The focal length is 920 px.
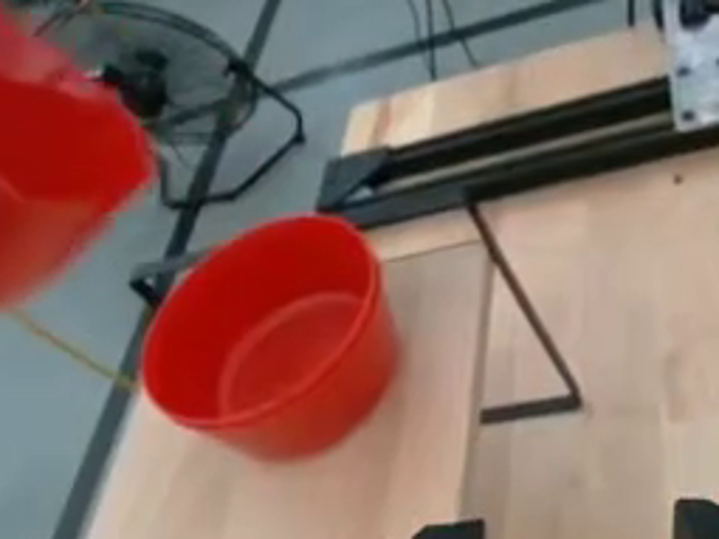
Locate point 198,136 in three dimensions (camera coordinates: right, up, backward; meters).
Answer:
(-0.408, 0.340, -2.527)

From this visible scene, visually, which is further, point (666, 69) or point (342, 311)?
point (666, 69)

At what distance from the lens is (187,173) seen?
2.706m

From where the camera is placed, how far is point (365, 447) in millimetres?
404

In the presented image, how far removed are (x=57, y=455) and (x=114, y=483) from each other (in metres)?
1.759

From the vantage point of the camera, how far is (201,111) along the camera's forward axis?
245.6 cm

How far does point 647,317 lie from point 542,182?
16.6 cm

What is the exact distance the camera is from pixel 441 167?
0.759 m

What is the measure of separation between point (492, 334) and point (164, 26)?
189.0 centimetres

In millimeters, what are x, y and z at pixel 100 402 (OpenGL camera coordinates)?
(-587, -310, -2175)

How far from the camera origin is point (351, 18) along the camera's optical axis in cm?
291.6

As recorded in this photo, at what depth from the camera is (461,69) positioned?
2.466 m

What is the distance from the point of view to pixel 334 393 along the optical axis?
389mm

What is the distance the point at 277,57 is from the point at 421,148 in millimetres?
2263

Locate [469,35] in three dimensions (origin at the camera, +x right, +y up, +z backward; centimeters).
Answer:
(31.1, 63.6, -256.7)

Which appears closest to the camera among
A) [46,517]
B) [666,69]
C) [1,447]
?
[666,69]

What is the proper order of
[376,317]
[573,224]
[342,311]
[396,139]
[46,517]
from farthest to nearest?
[46,517]
[396,139]
[573,224]
[342,311]
[376,317]

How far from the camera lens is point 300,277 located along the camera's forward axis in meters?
0.455

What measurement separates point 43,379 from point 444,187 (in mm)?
1841

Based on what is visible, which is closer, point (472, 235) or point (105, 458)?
point (472, 235)

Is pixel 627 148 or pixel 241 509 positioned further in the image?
pixel 627 148

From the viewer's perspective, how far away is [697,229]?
23.44 inches

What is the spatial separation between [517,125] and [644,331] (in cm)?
23.6
